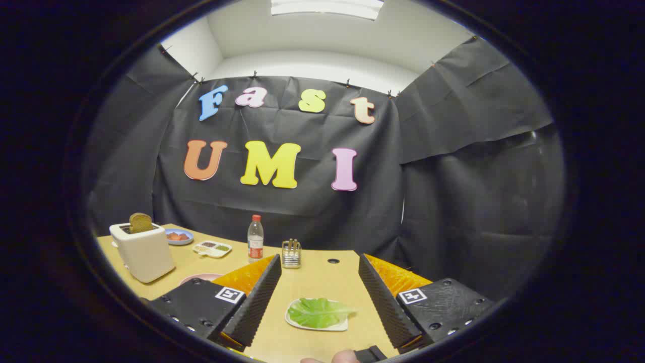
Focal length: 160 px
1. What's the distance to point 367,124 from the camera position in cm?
110.6
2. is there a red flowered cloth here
No
